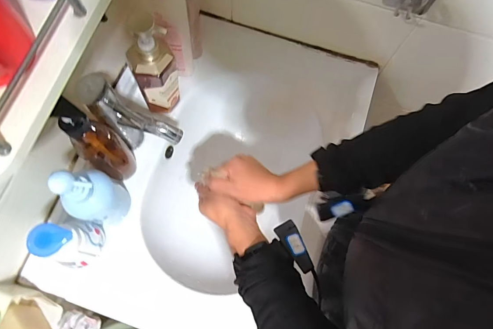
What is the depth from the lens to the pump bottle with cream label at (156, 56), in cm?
54.2
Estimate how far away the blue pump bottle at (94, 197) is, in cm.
49.9
